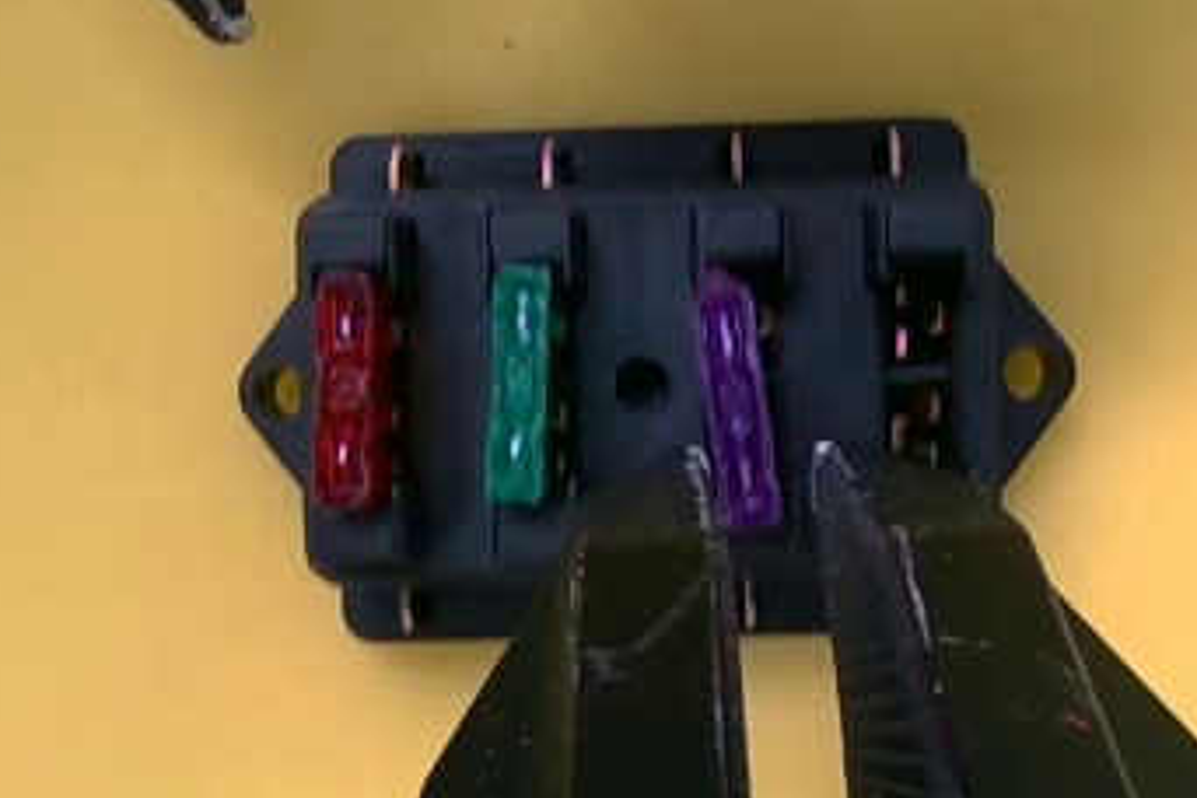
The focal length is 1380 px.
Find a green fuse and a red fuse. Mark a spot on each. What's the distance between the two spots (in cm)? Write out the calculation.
Green fuse: pixel (523, 316), depth ≈ 13.3 cm
Red fuse: pixel (351, 446), depth ≈ 13.3 cm
Difference across the image ≈ 2.1 cm
Depth difference = 13.3 - 13.3 = 0.0 cm
Total distance = √(difference across the image² + depth difference²) = √(2.1² + 0.0²) = 2.1 cm
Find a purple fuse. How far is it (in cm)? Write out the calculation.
Location: (740, 439)
Edges: (719, 269), (752, 530)
Apparent span = √((752 - 719)² + (530 - 269)²) = 263 px
Physical span ≈ 2.5 cm
Depth = focal length × physical span / apparent span = 1380 × 2.5 / 263 = 13.1 cm
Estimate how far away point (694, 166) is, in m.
0.143
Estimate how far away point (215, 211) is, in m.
0.150
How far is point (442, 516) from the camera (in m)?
0.137
